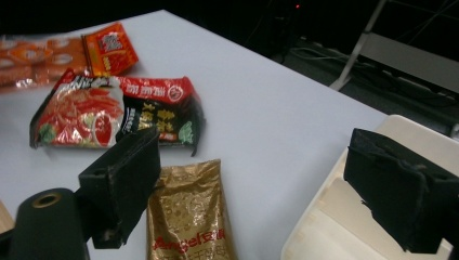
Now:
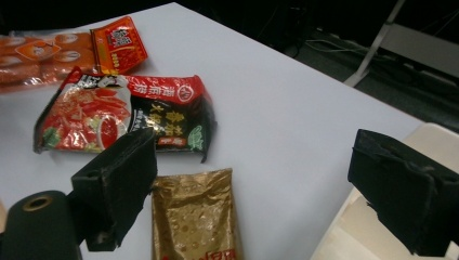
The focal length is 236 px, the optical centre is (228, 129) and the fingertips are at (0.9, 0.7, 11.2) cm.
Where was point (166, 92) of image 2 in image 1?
[157, 92]
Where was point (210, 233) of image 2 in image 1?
[201, 216]
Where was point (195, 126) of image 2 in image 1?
[185, 122]
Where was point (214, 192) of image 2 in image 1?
[204, 180]
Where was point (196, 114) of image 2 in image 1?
[186, 111]
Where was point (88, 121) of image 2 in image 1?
[82, 119]
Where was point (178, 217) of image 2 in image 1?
[170, 203]
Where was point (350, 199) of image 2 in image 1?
[326, 184]
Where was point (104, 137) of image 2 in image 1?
[98, 132]
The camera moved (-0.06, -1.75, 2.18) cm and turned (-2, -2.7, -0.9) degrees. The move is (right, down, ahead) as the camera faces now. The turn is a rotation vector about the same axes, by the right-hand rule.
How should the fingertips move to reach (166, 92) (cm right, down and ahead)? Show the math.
Same point in image 1: (157, 92)
Lens distortion: small
With the camera's turn undone = (157, 92) rotated by (2, 2.7, 0.9) degrees = (169, 83)
Disparity in y = 83 - 92 = -9 px, too small to triangulate
Depth by eye ≈ 35.2 cm
Right of the camera ≈ -9.4 cm
Down from the camera ≈ -5.5 cm
From the fingertips = (right, down, depth) - fingertips = (-9.4, -5.5, 35.2) - (0.9, 0.7, 11.2) = (-10.3, -6.2, 24.0) cm
Would the fingertips close on that exact spot? no
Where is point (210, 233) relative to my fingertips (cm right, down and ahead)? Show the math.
Same point in image 1: (201, 216)
Lens distortion: small
With the camera's turn undone = (201, 216) rotated by (2, 2.7, 0.9) degrees = (211, 206)
Disparity in y = 206 - 233 = -27 px
Pixels from centre = 206 - 129 = 77 px
Depth = (focal length * move down - pixels from centre * move ahead) / disparity = (236 * (-1.75) - 77 * 2.18) / (-27) = (-413 - 167.86) / (-27) = -580.86 / (-27) = 21.5 cm
Right of the camera = (x - centre x) * depth / focal length = (210 - 228) * 21.5 / 236 = -1.6 cm
Down from the camera = (y - centre y) * depth / focal length = (233 - 129) * 21.5 / 236 = 9.5 cm
From the fingertips = (right, down, depth) - fingertips = (-1.6, 9.5, 21.5) - (0.9, 0.7, 11.2) = (-2.5, 8.8, 10.3) cm
Would the fingertips close on that exact spot? no
